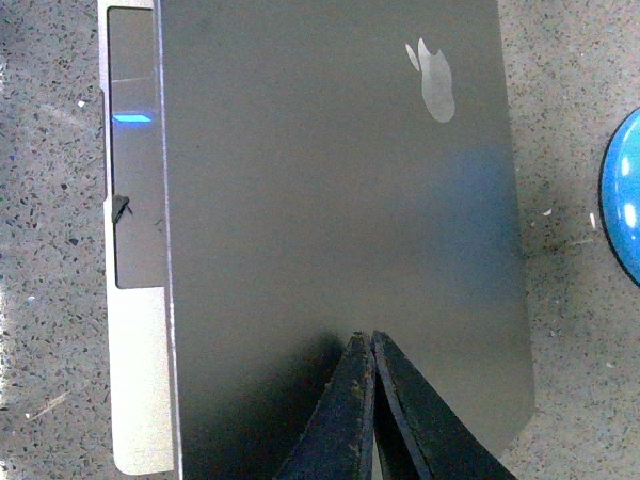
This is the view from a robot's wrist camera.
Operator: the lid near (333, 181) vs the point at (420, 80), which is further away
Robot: the point at (420, 80)
